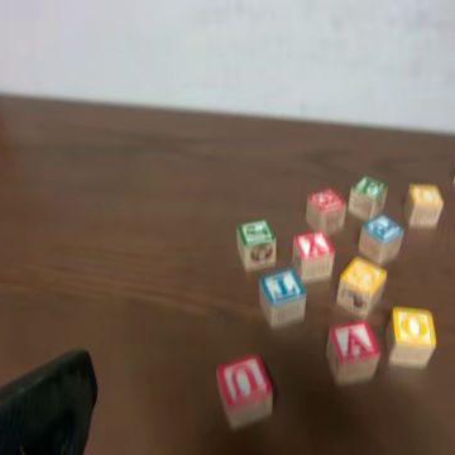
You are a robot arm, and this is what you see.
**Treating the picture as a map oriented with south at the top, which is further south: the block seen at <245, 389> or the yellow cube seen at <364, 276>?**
the yellow cube

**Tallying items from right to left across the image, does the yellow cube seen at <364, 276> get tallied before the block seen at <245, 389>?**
yes

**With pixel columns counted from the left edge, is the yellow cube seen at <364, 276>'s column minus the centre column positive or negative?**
positive

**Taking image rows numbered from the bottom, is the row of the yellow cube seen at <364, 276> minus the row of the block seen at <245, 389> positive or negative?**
positive

